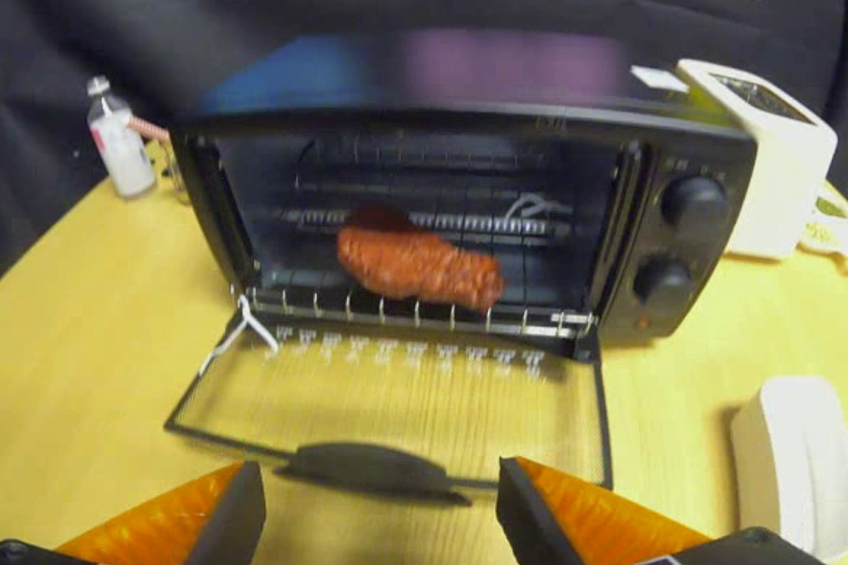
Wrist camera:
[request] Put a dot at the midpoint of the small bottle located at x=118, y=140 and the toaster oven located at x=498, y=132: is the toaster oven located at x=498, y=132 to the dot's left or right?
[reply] right
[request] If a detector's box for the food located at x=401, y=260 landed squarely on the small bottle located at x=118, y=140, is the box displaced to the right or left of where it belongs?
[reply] left
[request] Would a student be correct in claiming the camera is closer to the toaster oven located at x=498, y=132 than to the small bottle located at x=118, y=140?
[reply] yes
